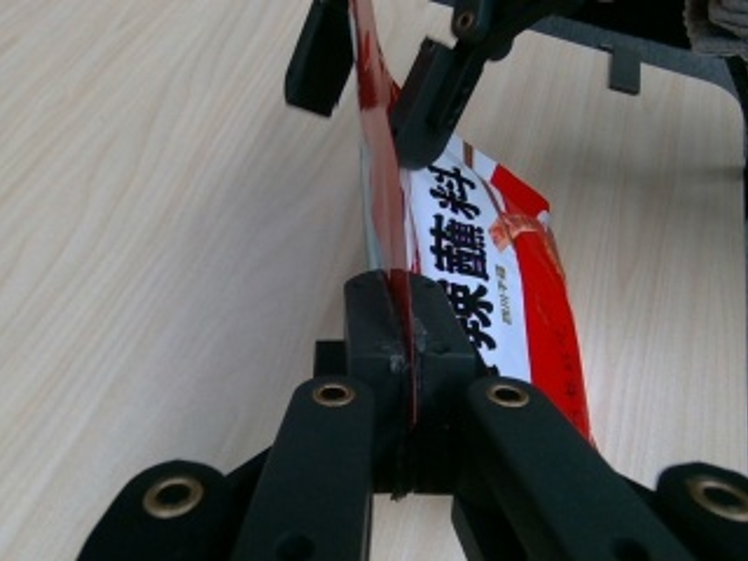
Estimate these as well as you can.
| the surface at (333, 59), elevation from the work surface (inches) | 3.6 |
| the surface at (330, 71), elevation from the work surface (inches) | 3.5 |
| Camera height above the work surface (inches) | 9.2 |
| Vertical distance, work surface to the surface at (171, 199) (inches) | 0.0 |
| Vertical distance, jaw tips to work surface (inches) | 5.2 |
